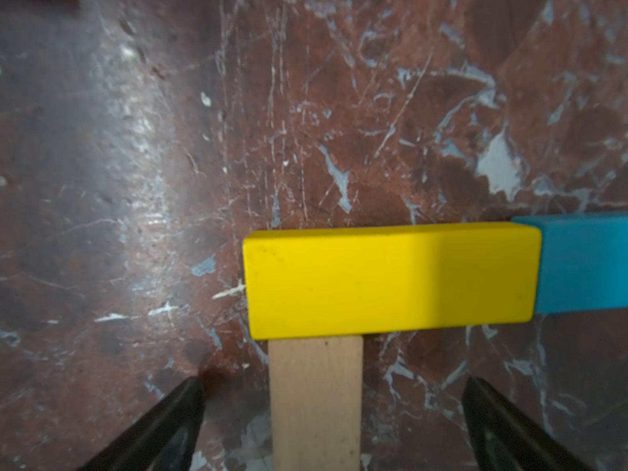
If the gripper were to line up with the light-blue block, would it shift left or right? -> Right, no doubt.
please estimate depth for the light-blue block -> About 8.6 cm from the camera.
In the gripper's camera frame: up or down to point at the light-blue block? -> I'd say up.
